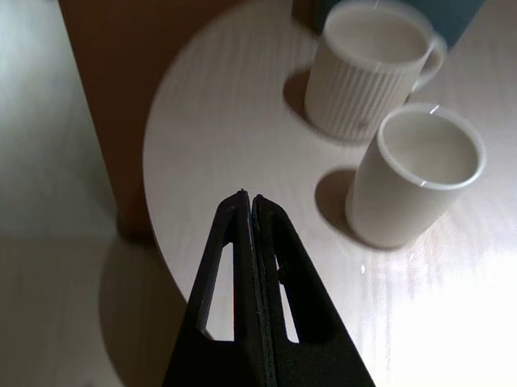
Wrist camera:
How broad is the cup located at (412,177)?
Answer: around 7.4 centimetres
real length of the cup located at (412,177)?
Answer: around 11.6 centimetres
